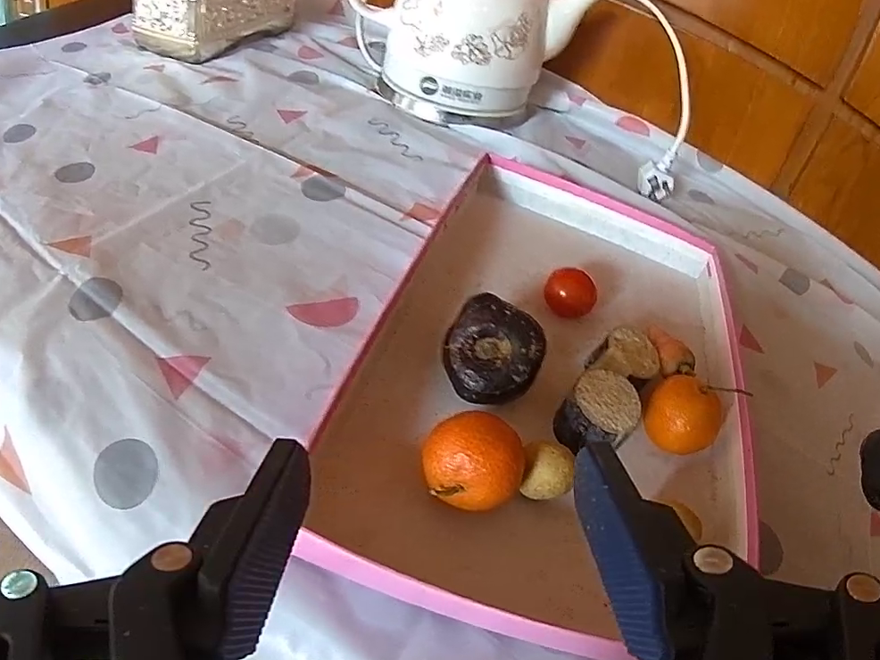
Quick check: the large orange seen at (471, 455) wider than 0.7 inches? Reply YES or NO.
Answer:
YES
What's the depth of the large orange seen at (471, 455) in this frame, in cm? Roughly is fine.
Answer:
It's about 19 centimetres away.
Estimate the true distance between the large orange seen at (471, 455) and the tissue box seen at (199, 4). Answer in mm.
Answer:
Approximately 499 millimetres.
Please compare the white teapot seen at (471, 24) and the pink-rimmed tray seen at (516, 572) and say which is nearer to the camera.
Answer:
Looks like the pink-rimmed tray.
